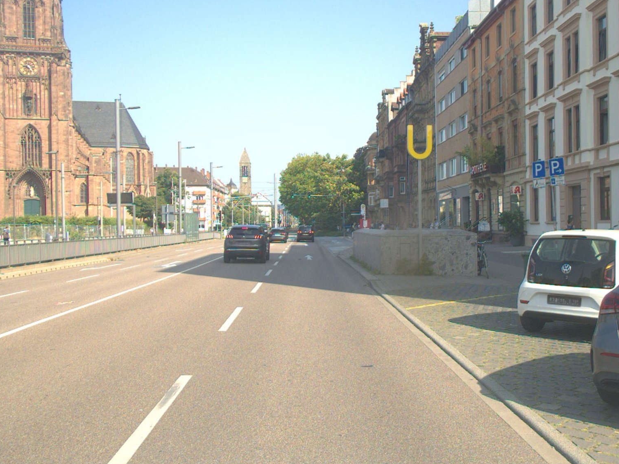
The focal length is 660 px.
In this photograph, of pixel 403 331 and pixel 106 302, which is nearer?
pixel 403 331

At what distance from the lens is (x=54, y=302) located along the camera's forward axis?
14.0m

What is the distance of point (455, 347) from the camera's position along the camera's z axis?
27.4ft

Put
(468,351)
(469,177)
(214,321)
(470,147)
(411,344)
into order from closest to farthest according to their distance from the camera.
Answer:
(468,351)
(411,344)
(214,321)
(470,147)
(469,177)

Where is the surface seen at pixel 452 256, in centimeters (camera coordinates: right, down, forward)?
(449, 74, 2061)

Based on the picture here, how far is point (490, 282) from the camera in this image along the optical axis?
712 inches

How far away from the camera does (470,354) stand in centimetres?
781

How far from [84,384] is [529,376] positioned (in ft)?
14.5

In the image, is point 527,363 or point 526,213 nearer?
point 527,363

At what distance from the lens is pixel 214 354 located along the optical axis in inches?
316

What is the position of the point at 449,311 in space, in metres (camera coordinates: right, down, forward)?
(2.52, 1.37, 11.82)

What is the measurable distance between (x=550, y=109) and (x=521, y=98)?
4419 millimetres

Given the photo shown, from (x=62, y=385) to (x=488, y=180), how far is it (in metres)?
42.1

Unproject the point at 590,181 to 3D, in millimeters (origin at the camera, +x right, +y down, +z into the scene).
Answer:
(13316, -2271, 30846)

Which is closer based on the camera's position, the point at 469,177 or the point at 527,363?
the point at 527,363

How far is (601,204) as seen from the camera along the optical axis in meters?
30.3

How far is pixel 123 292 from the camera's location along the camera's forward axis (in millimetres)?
15463

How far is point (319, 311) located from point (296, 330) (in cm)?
236

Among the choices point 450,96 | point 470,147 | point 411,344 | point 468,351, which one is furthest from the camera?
point 450,96

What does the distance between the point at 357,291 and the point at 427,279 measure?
3.35 meters

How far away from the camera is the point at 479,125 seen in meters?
49.5

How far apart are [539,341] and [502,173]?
1447 inches

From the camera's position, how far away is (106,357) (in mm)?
7677
